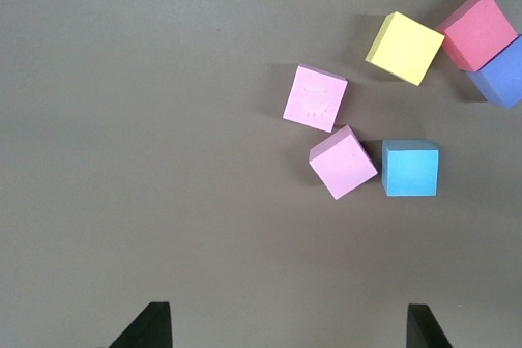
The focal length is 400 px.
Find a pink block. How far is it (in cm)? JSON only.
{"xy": [339, 160], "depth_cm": 49.1}
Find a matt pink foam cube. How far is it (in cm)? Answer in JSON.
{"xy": [316, 93], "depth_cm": 46.6}
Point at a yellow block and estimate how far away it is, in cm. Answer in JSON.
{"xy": [406, 46], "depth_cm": 44.9}
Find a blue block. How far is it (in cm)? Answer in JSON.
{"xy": [519, 69], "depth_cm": 45.6}
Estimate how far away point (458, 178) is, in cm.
55.9
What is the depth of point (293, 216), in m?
0.58
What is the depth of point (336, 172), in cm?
49.6
